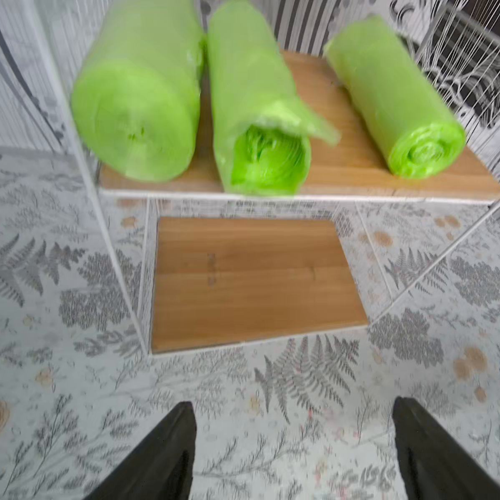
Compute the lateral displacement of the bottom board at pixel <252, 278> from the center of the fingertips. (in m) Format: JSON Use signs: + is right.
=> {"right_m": -0.056}
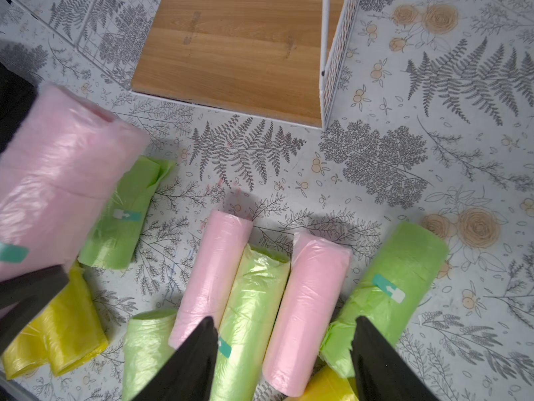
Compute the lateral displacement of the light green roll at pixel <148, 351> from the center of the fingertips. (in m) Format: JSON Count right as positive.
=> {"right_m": -0.142}
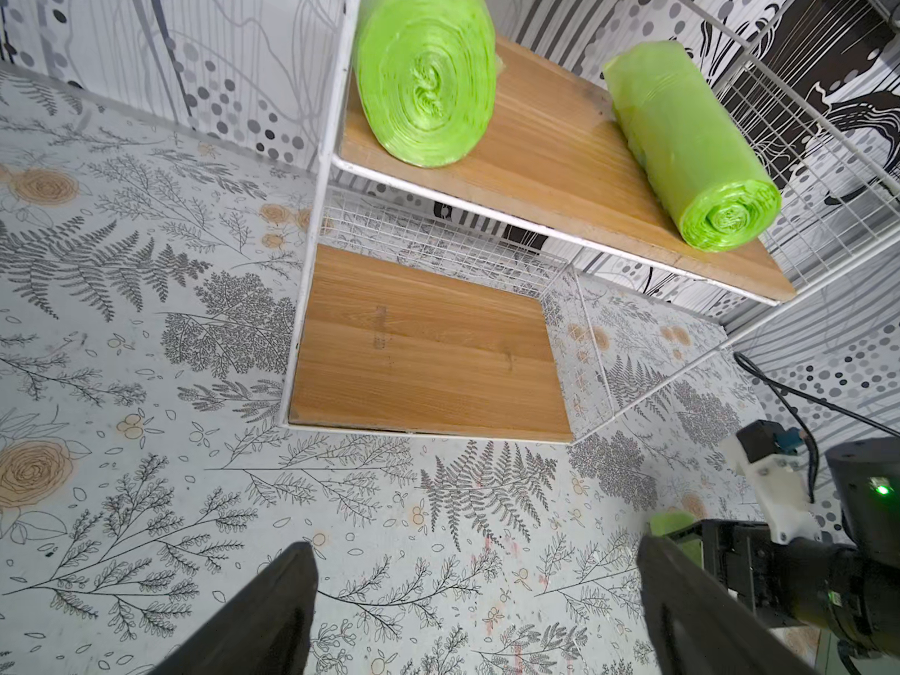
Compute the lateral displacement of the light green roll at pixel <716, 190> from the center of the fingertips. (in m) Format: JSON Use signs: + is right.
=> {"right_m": 0.121}
